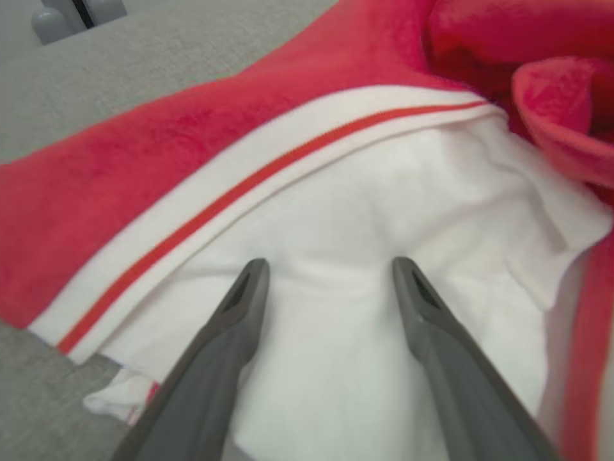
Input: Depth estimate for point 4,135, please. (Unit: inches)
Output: 5.2 inches
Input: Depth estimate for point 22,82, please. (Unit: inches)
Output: 5.9 inches
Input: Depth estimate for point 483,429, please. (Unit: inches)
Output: 2.1 inches
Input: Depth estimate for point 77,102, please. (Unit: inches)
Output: 5.6 inches
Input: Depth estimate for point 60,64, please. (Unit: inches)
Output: 6.2 inches
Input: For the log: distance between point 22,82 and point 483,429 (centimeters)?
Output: 21.4 centimeters
